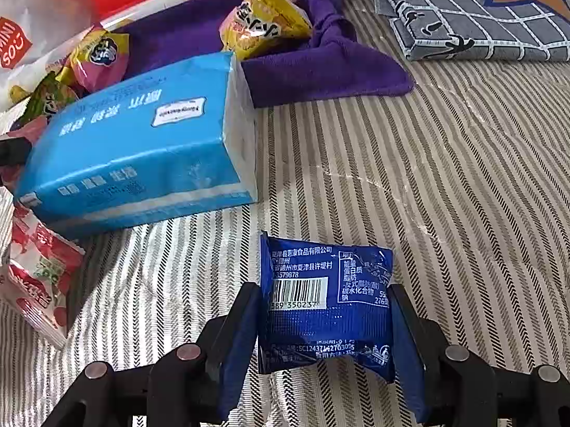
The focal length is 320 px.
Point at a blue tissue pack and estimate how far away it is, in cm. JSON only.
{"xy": [164, 143], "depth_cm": 13.0}
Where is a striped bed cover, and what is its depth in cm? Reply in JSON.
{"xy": [531, 223], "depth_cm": 15.4}
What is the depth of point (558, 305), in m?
0.128
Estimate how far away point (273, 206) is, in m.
0.175
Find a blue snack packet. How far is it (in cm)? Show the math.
Location: (326, 301)
Opposite edges: (262, 305), (389, 308)
Size in the image = √((389 - 262)² + (308 - 305)²) = 127 px
True size ≈ 4.4 cm
Distance from the camera = focal length · true size / size in the image = 320 · 4.4 / 127 = 11.1 cm
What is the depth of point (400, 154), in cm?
18.7
